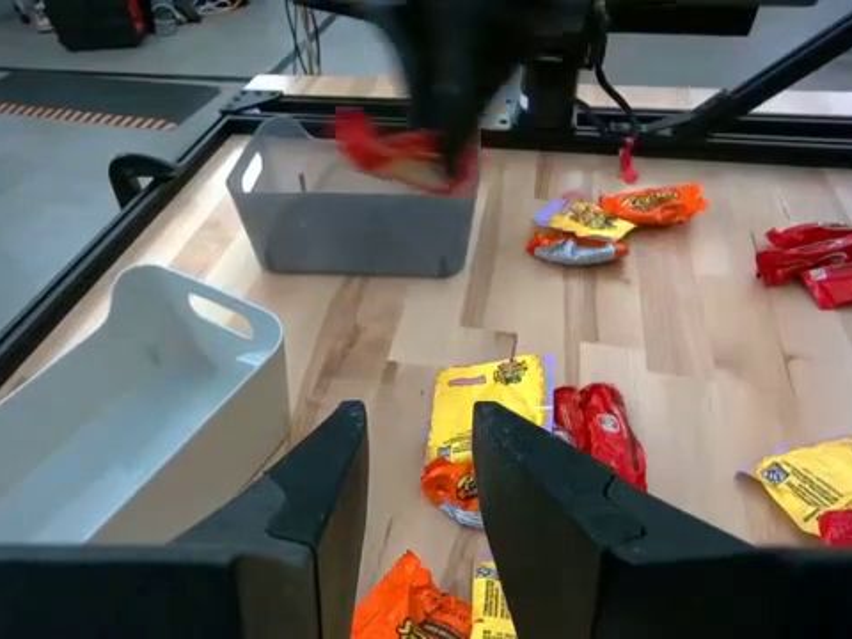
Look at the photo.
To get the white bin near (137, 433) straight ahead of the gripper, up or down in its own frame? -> down
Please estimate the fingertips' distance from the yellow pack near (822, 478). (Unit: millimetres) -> approx. 306 mm
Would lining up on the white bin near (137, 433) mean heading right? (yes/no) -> no
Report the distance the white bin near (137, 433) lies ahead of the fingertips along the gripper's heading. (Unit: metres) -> approx. 0.234 m
